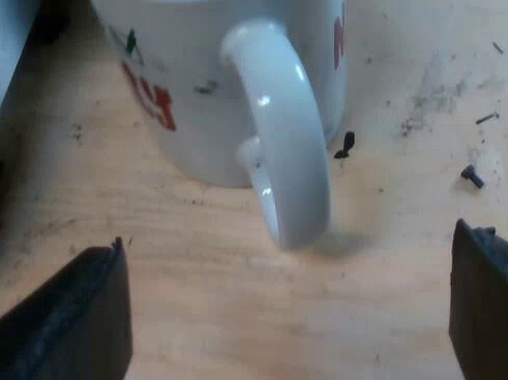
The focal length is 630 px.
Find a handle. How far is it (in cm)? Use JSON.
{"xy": [285, 158], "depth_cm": 16.6}
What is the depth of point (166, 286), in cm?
22.1
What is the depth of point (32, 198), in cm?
24.7
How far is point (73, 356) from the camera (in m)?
0.091
